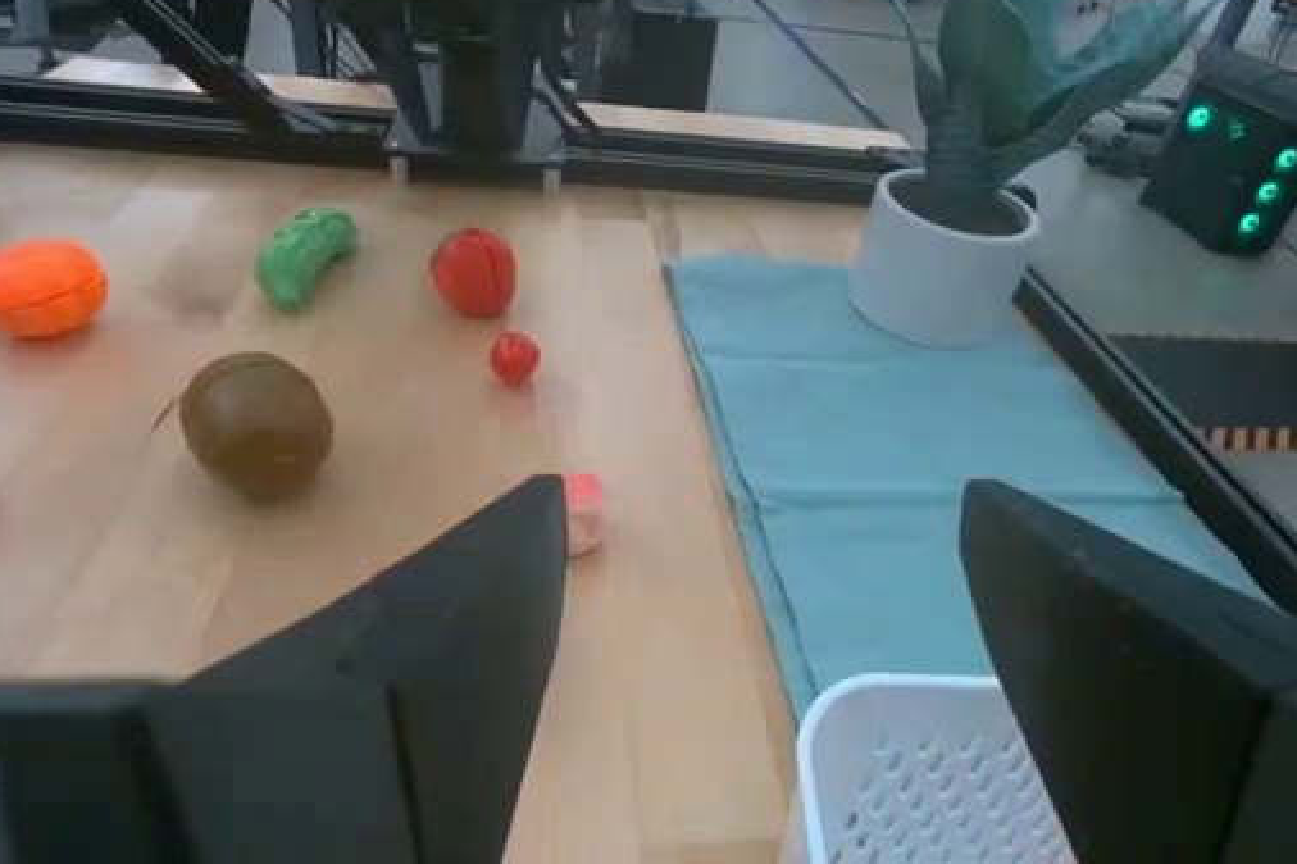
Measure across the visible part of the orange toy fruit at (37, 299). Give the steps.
Real span ≈ 4.6 cm
Opposite edges: (37, 239), (37, 337)
Apparent span = 337 - 239 = 98 px
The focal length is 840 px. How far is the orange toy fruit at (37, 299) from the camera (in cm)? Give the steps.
Depth = focal length · real span / apparent span = 840 · 4.6 / 98 = 39.4 cm
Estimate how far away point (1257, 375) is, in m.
2.231
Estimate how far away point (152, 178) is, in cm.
54.2
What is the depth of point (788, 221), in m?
0.620
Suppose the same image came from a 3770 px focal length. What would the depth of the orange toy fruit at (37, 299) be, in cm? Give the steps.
Depth = focal length · real span / apparent span = 3770 · 4.6 / 98 = 177.0 cm
